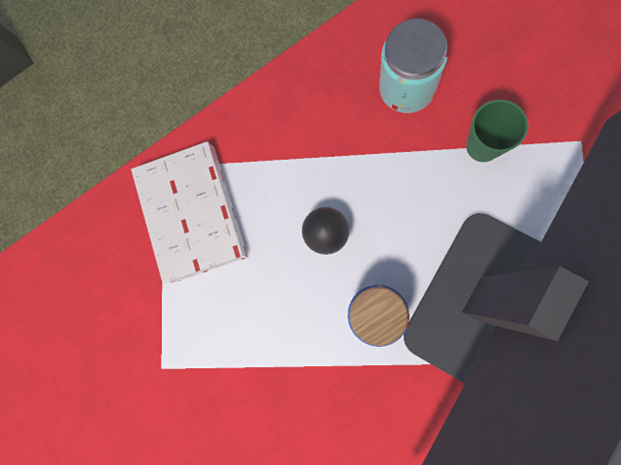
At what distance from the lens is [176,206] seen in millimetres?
695

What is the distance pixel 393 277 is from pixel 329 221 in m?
0.13

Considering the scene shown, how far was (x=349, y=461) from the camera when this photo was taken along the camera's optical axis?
65.6 centimetres

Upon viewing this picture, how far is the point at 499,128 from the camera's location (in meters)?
0.67

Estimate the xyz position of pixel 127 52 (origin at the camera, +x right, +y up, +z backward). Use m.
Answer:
(-0.605, 0.595, -1.584)

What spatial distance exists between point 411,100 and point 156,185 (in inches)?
15.13

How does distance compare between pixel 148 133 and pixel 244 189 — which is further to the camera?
pixel 148 133

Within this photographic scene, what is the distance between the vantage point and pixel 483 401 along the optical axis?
18.71 inches

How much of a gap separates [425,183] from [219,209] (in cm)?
29.9

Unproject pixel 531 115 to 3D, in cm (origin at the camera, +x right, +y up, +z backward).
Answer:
(31.7, 16.8, -68.7)

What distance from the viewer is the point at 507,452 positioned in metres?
0.37

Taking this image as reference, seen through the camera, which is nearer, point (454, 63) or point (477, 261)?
point (477, 261)

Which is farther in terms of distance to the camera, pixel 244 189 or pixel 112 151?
pixel 112 151

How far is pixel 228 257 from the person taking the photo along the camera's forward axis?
67.7cm

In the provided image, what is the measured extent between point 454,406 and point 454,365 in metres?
0.10

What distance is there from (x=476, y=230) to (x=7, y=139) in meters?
1.58

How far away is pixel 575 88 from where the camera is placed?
68.5 centimetres

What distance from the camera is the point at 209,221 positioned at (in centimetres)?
68.7

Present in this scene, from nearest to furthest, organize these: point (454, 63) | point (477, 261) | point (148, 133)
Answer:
point (477, 261), point (454, 63), point (148, 133)

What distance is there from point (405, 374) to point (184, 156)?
44.3 cm

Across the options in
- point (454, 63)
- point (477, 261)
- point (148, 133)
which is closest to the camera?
point (477, 261)

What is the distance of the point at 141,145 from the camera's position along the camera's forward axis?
1.54 meters

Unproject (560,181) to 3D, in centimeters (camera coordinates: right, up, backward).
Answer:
(35.0, 7.1, -67.1)
